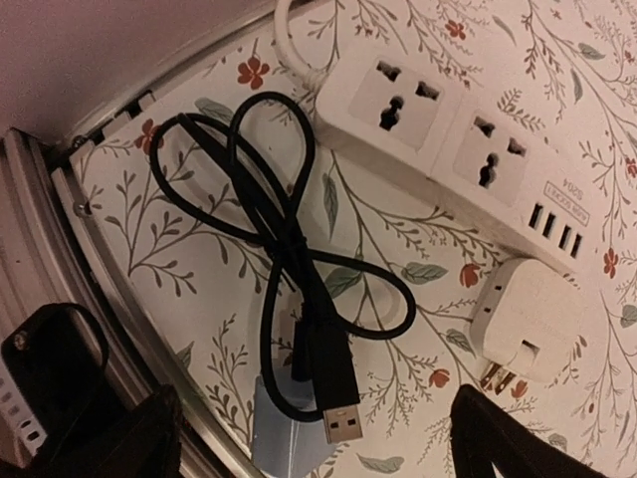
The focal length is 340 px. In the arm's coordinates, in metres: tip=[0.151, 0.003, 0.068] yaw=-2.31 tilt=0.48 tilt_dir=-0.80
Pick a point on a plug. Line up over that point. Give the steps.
Plug: at (530, 311)
Where the gripper would land: (313, 389)
Offset right in the picture ~ 0.112 m
Offset up in the picture ~ 0.017 m
Picture right, in the arm's axes = (cos(yaw), sin(yaw)) = (cos(-2.31), sin(-2.31)) = (-0.674, -0.739)
Picture up, in the arm's axes = (-sin(yaw), cos(yaw)) = (0.739, -0.674)
Move = offset right * picture right + offset up * picture up = 0.112 * (-0.674, -0.739) + 0.017 * (0.739, -0.674) = (-0.063, -0.094) m
Target = tip + move = (0.151, 0.003) + (-0.063, -0.094) = (0.088, -0.091) m
Length of the move = sqrt((-0.063)**2 + (-0.094)**2) = 0.113 m
Lined up before the move (within 0.02 m)? 0.113 >= 0.02, so no
